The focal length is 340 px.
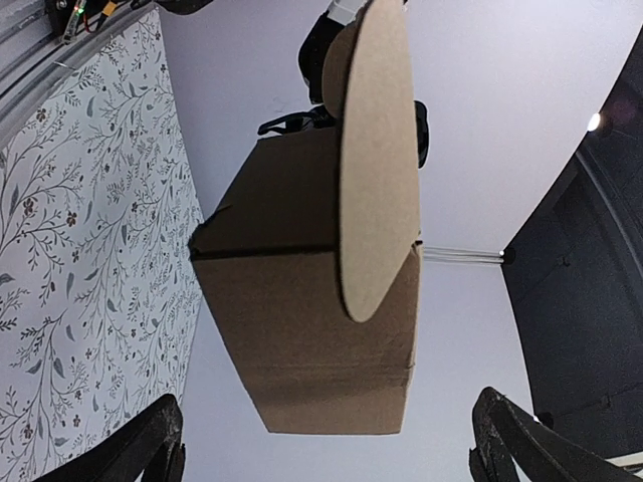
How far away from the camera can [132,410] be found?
0.472 m

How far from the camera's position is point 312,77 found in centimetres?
28.1

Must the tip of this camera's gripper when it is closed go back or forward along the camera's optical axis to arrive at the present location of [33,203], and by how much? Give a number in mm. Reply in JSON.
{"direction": "forward", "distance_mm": 164}

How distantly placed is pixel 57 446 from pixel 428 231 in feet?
3.203

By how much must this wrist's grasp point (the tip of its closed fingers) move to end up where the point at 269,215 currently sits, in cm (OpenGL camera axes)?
(-1.6, 5.9, -0.2)

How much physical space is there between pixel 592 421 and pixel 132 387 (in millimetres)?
3634

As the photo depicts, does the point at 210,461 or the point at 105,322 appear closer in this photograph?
the point at 105,322

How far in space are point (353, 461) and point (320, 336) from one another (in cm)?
77.3

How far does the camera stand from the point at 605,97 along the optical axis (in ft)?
1.787

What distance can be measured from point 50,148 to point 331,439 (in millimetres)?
784

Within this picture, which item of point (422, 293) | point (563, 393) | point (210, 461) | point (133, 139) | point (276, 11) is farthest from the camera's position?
point (563, 393)

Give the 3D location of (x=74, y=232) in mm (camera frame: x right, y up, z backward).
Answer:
(-295, 8, -334)

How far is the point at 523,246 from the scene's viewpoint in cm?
343.3

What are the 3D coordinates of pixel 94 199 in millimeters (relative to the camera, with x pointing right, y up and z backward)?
(-292, 51, -371)

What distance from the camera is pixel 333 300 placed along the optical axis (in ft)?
0.289

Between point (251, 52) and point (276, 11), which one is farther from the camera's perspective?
point (251, 52)

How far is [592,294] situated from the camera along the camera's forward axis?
2.475 meters

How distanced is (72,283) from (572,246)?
12.050 ft

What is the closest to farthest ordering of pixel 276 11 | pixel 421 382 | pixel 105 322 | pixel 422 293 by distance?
pixel 105 322 < pixel 276 11 < pixel 421 382 < pixel 422 293

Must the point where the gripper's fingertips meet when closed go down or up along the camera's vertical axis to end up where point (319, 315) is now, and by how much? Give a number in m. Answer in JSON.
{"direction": "up", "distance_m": 0.032}

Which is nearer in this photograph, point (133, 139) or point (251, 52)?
point (133, 139)

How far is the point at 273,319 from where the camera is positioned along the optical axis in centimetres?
9.4

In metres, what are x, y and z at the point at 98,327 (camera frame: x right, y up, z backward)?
(-0.308, -0.122, -0.392)

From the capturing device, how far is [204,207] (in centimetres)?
91.5

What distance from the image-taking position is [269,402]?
0.398ft

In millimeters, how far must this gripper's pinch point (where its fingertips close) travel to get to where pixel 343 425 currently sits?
43

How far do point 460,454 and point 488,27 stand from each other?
94.9 centimetres
